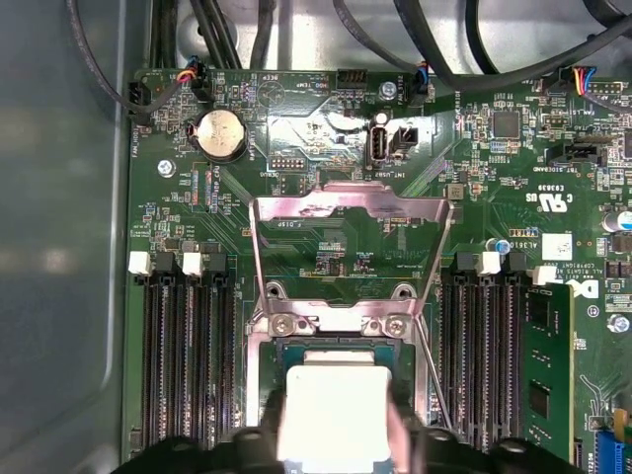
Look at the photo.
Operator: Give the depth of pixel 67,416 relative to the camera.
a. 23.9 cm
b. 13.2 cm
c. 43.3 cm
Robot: b. 13.2 cm
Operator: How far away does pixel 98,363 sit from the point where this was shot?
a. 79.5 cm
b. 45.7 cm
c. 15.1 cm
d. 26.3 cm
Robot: c. 15.1 cm
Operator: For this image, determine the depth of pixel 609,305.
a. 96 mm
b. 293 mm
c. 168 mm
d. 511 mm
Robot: c. 168 mm
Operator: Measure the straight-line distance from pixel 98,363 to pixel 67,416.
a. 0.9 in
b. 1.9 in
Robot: a. 0.9 in
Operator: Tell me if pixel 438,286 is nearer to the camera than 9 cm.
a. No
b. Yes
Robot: a. No
